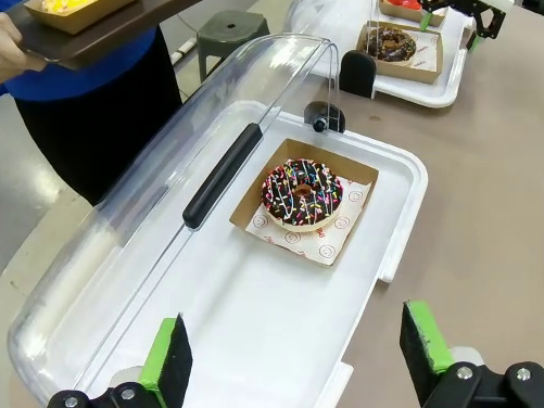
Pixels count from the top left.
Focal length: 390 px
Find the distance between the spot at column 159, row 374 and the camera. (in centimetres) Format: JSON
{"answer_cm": 10.2}
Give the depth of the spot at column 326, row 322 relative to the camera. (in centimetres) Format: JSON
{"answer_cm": 39.8}
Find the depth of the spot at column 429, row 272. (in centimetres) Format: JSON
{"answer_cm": 42.5}
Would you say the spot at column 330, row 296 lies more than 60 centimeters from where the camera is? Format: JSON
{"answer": false}
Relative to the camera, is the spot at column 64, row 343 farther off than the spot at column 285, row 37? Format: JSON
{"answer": false}
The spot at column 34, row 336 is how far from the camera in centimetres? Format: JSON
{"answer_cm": 24.6}
